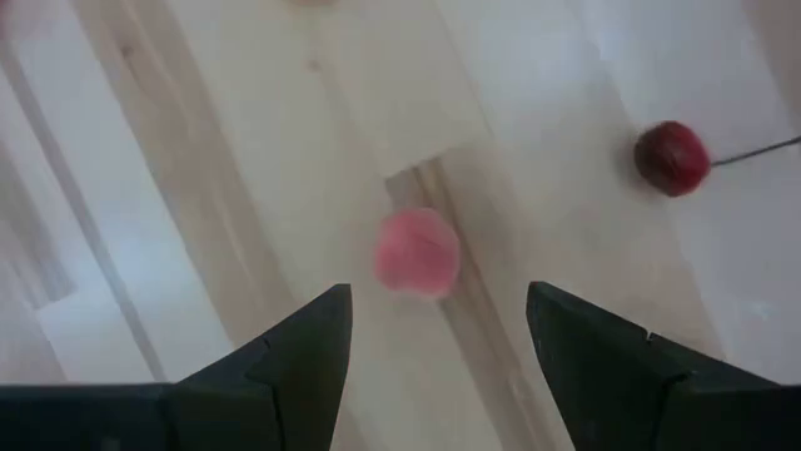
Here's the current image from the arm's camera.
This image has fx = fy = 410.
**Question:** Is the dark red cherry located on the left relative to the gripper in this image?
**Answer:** nope

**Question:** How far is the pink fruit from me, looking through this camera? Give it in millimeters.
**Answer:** The pink fruit sits about 135 millimeters away.

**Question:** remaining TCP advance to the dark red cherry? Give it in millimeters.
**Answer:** About 26 millimeters, forward only.

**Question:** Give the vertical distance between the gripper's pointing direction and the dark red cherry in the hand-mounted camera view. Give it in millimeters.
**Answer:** 32 millimeters up in the tool frame.

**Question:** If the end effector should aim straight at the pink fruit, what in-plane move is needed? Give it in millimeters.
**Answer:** Shift 5 millimeters to the left and 1 millimeter up.

